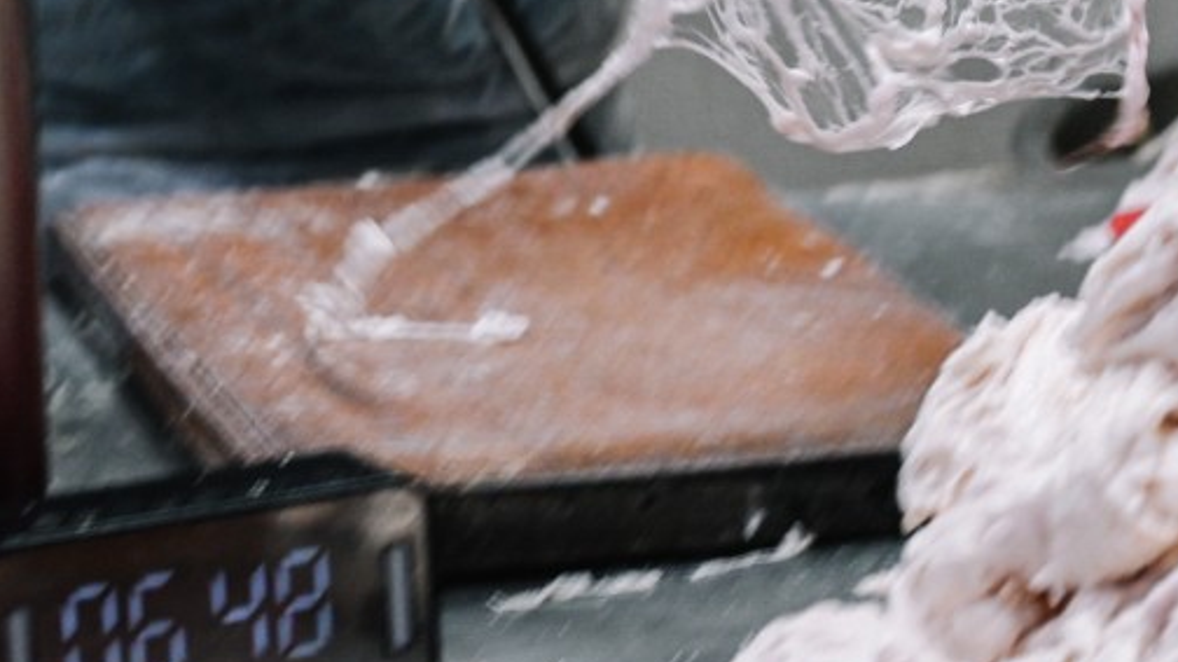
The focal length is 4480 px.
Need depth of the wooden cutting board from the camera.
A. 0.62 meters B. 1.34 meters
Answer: B.
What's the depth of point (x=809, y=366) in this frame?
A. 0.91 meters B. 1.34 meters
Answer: B.
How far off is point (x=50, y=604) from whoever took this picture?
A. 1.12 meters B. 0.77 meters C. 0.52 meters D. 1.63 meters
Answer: A.
